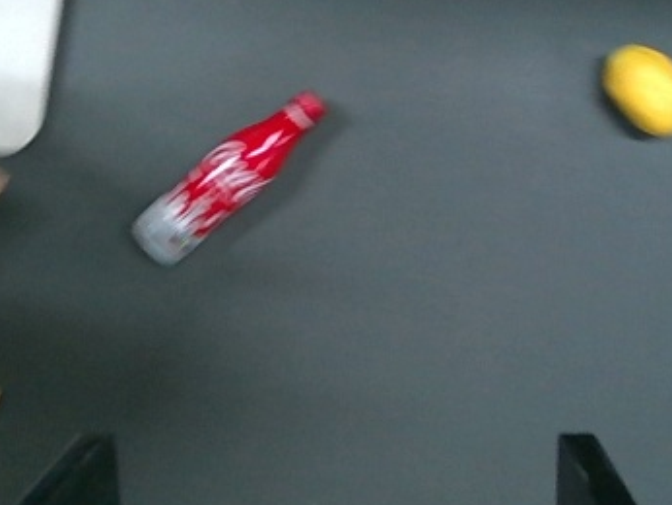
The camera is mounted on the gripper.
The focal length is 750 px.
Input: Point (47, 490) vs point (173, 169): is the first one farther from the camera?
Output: No.
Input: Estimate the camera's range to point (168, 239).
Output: 657 mm.
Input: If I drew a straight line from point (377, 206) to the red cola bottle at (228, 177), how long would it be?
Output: 134 mm.
